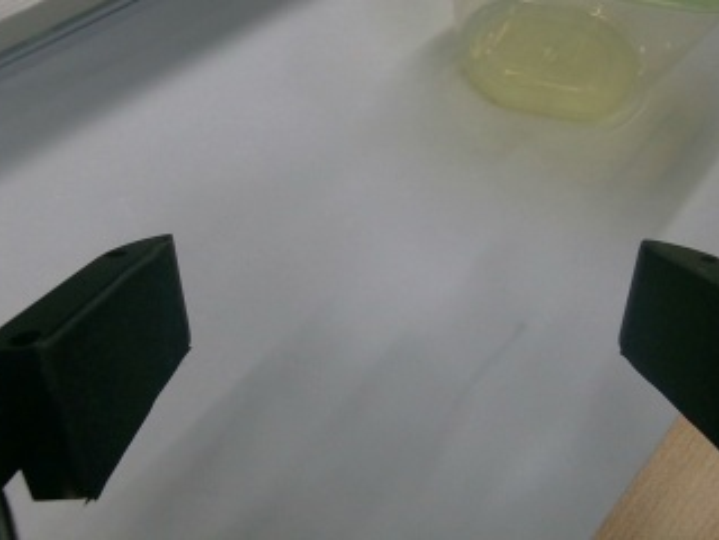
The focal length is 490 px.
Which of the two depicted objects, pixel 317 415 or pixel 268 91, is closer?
pixel 317 415

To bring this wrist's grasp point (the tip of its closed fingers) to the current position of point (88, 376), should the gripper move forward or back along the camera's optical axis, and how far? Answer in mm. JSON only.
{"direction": "back", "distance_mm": 44}

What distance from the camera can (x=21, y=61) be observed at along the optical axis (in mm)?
181

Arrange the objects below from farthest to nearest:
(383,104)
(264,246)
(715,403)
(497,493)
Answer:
(383,104) → (264,246) → (497,493) → (715,403)

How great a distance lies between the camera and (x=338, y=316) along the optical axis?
0.14m

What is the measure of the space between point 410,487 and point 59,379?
0.284ft

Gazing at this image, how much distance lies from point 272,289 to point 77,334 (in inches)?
3.11

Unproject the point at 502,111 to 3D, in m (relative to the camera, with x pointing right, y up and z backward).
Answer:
(0.053, 0.059, -0.179)

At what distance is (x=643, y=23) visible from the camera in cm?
20.4

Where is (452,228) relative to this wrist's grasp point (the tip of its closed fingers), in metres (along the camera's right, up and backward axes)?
(0.017, 0.015, -0.044)

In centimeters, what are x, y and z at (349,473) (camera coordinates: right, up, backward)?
(-0.2, -5.0, -12.1)

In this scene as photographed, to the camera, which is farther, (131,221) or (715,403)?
(131,221)

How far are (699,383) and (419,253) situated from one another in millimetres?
85

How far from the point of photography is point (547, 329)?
0.14 m

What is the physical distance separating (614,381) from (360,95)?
0.417ft

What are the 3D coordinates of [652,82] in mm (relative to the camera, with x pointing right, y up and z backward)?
(116, 74, -189)

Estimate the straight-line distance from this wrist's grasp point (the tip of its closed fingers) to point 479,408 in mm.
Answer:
44

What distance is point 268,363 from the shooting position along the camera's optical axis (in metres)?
0.13

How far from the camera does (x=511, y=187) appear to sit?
163 mm

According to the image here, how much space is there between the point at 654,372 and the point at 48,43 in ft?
0.73

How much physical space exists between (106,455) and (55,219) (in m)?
0.11

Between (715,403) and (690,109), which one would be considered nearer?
(715,403)

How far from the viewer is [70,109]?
0.564 ft

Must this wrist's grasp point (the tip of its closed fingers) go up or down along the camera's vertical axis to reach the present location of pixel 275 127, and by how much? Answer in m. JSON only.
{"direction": "up", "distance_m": 0.052}

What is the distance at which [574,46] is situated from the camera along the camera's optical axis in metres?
0.20

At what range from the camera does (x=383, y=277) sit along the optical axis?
146mm

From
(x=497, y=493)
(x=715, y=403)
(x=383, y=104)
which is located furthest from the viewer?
(x=383, y=104)
